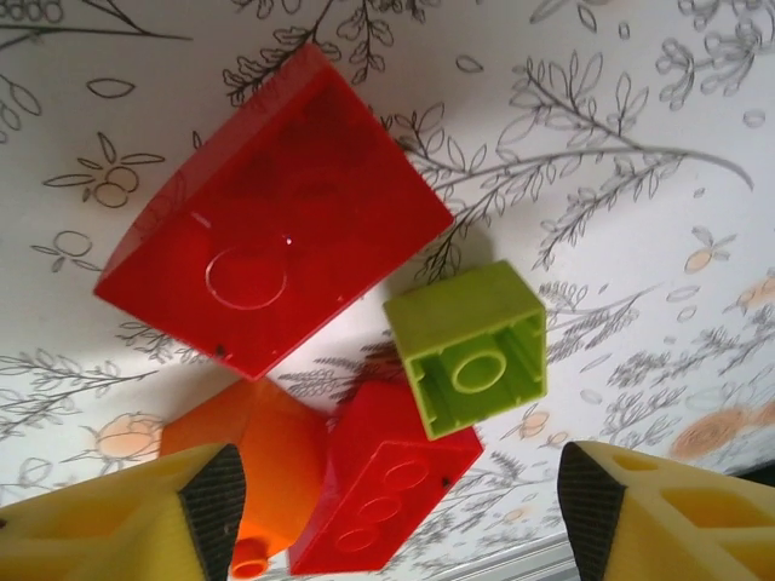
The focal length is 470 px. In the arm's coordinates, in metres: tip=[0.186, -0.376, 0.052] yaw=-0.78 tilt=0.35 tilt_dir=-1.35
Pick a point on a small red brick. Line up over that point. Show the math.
Small red brick: pixel (388, 465)
Where the gripper would land: (357, 344)
Error right in the picture ≈ 0.001 m
Error up in the picture ≈ -0.022 m
Picture right, in the arm's axes = (cos(yaw), sin(yaw)) = (cos(-0.78), sin(-0.78)) = (0.711, -0.703)
Picture up, in the arm's axes = (-sin(yaw), cos(yaw)) = (0.703, 0.711)
Move = error right × picture right + error up × picture up = 0.001 × (0.711, -0.703) + (-0.022) × (0.703, 0.711) = (-0.015, -0.016) m
Target = tip + move = (0.186, -0.376) + (-0.015, -0.016) = (0.171, -0.392) m
Length of the move = √((-0.015)² + (-0.016)²) = 0.022 m
Lined up to begin with (within 0.02 m)? 0.022 ≥ 0.02, so no
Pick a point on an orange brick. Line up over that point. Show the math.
Orange brick: pixel (260, 460)
Where the gripper would land: (357, 344)
Error right in the picture ≈ -0.029 m
Error up in the picture ≈ -0.013 m
Picture right, in the arm's axes = (cos(yaw), sin(yaw)) = (cos(-0.78), sin(-0.78)) = (0.711, -0.703)
Picture up, in the arm's axes = (-sin(yaw), cos(yaw)) = (0.703, 0.711)
Move = error right × picture right + error up × picture up = -0.029 × (0.711, -0.703) + (-0.013) × (0.703, 0.711) = (-0.030, 0.011) m
Target = tip + move = (0.186, -0.376) + (-0.030, 0.011) = (0.156, -0.365) m
Length of the move = √((-0.030)² + 0.011²) = 0.032 m
Lined up to begin with (within 0.02 m)? 0.032 ≥ 0.02, so no
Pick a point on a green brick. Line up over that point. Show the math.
Green brick: pixel (466, 351)
Where the gripper would land: (357, 344)
Error right in the picture ≈ 0.020 m
Error up in the picture ≈ 0.011 m
Picture right, in the arm's axes = (cos(yaw), sin(yaw)) = (cos(-0.78), sin(-0.78)) = (0.711, -0.703)
Picture up, in the arm's axes = (-sin(yaw), cos(yaw)) = (0.703, 0.711)
Move = error right × picture right + error up × picture up = 0.020 × (0.711, -0.703) + 0.011 × (0.703, 0.711) = (0.022, -0.006) m
Target = tip + move = (0.186, -0.376) + (0.022, -0.006) = (0.208, -0.382) m
Length of the move = √(0.022² + (-0.006)²) = 0.023 m
Lined up to begin with (within 0.02 m)? 0.023 ≥ 0.02, so no
